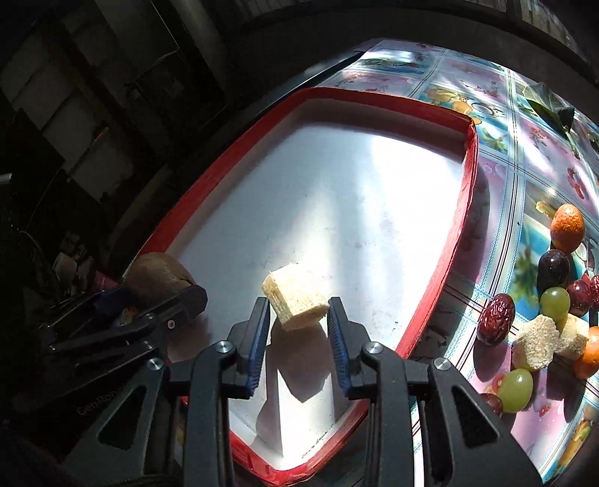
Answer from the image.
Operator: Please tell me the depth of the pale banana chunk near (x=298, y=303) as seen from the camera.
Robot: 0.106 m.
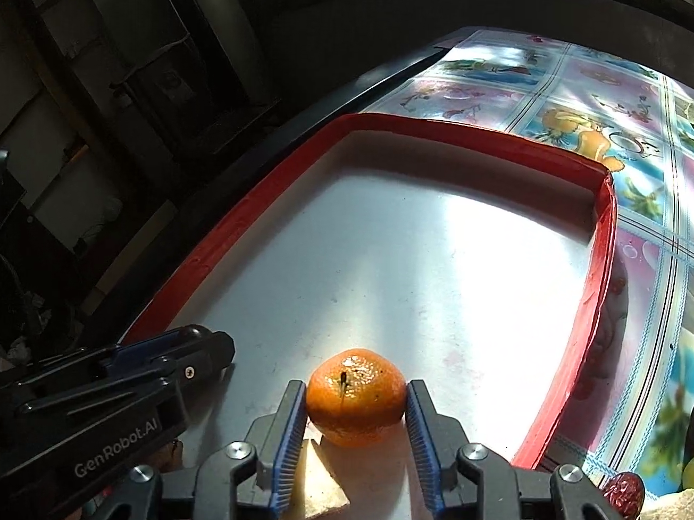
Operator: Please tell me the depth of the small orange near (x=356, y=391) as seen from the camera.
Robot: 0.094 m.
